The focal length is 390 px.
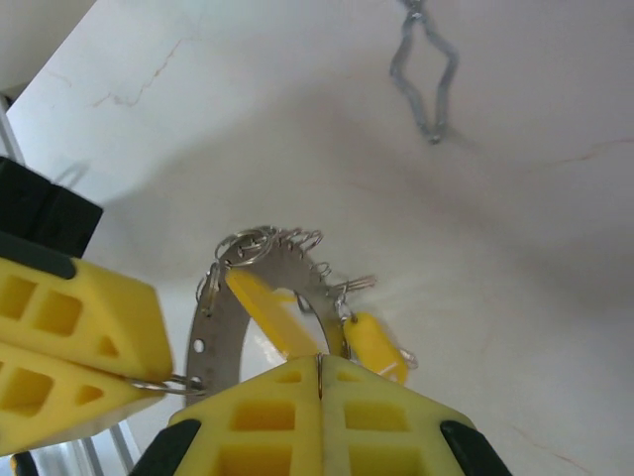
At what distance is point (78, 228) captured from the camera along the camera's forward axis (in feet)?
0.522

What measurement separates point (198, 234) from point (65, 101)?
0.292 m

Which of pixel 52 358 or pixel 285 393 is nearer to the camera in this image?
pixel 285 393

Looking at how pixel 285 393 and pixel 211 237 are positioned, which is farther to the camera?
pixel 211 237

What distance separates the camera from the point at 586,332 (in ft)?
0.632

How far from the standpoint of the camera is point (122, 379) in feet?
0.329

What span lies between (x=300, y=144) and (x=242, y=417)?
249 mm

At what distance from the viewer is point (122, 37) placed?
1.449 feet

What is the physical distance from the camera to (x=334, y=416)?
0.065 m

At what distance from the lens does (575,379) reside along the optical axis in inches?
7.48

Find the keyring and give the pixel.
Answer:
(213, 326)

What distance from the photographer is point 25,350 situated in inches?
3.84

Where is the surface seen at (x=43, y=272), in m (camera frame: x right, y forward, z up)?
(-0.072, 0.102, -0.009)

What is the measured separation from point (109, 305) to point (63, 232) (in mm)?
71

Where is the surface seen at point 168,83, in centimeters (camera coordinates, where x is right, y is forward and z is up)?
(-14.5, 38.4, 15.3)

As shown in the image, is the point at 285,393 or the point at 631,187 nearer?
the point at 285,393

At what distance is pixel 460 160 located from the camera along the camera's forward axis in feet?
0.794

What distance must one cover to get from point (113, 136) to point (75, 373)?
14.30 inches
